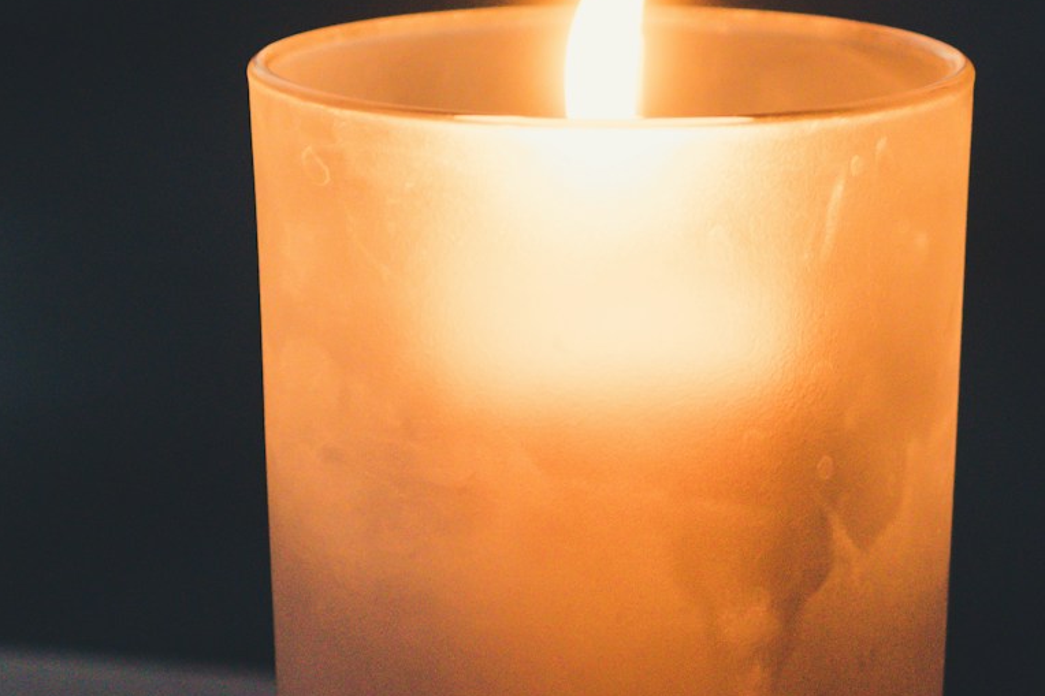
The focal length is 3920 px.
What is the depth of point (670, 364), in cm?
28.8
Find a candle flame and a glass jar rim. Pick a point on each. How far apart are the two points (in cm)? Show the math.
Candle flame: pixel (609, 23), depth ≈ 31.1 cm
Glass jar rim: pixel (659, 15), depth ≈ 32.1 cm
Offset in the image plane ≈ 0.4 cm
Depth offset = 32.1 − 31.1 = 1.0 cm
Straight-line distance = √(offset in the image plane² + depth offset²) = √(0.4² + 1.0²) = 1.1 cm
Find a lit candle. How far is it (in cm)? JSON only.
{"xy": [612, 488], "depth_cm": 28.9}
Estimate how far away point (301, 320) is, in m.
0.300
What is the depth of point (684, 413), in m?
0.289
